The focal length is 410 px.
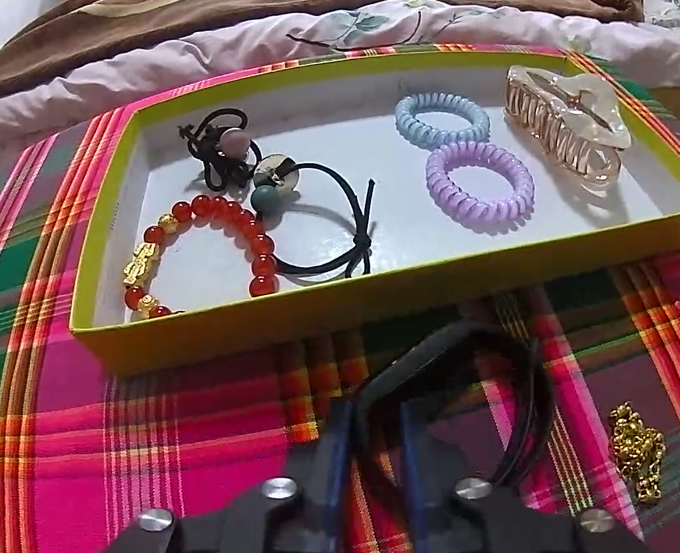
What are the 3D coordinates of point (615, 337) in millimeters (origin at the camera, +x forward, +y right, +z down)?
(136, 110, 23)

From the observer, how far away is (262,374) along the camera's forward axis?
139 millimetres

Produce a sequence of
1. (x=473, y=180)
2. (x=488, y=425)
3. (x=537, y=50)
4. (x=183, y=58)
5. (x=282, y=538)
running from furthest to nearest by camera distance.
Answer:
(x=183, y=58) → (x=537, y=50) → (x=473, y=180) → (x=488, y=425) → (x=282, y=538)

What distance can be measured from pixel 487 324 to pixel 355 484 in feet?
0.246

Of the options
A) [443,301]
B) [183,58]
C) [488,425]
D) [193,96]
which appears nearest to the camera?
[488,425]

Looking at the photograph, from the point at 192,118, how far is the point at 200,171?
0.120 ft

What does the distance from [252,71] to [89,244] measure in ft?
0.675

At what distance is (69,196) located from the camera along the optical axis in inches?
8.54

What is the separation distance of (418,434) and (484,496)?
1.12 inches

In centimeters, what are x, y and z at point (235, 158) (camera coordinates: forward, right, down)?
(19.3, -5.2, -5.8)

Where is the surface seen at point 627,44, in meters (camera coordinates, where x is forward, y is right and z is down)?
(0.529, 0.513, -0.445)

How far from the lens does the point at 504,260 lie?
0.418 feet

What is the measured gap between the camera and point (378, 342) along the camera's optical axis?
144 millimetres

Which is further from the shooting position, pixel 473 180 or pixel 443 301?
pixel 473 180

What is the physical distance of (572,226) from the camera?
0.169m

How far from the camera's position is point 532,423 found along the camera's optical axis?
0.389 feet

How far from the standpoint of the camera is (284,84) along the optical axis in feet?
0.708

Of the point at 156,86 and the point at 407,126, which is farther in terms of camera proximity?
the point at 156,86

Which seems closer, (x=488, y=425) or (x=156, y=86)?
(x=488, y=425)

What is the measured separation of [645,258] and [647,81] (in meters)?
0.716

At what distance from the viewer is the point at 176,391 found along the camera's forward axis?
137 mm

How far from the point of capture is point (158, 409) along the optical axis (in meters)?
0.133

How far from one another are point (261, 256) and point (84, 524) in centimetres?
12.5
